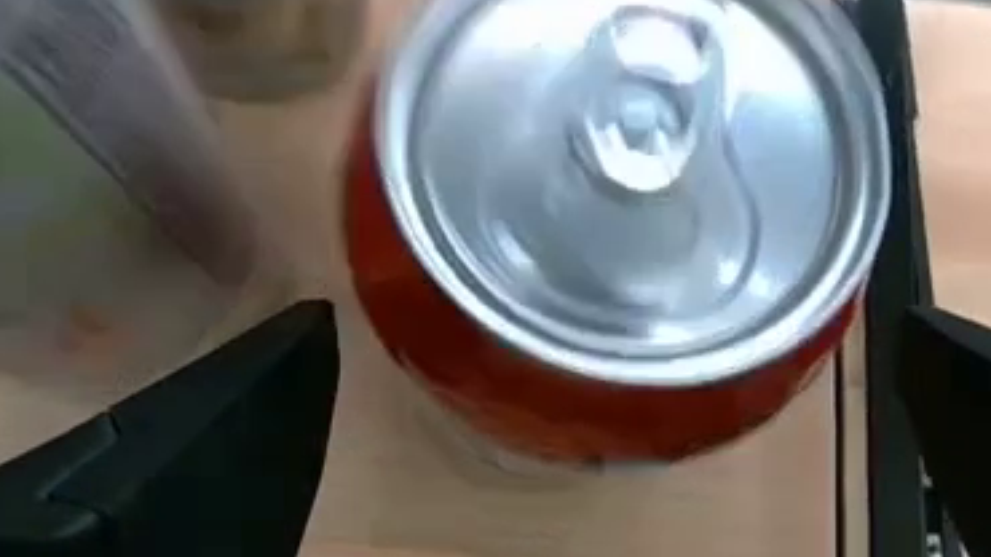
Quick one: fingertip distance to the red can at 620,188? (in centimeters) 2.5
